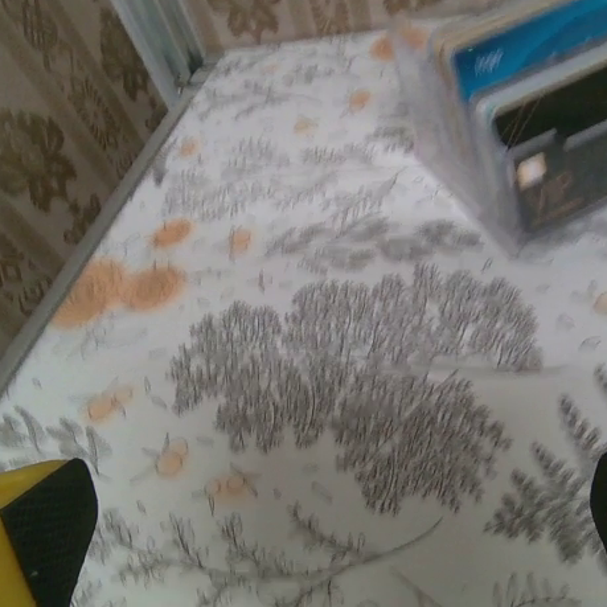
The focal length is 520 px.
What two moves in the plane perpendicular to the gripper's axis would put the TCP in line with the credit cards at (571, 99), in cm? Go 9.3 centimeters right and 5.1 centimeters up.
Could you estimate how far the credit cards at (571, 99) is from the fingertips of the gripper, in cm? I estimate 18.2 centimeters.
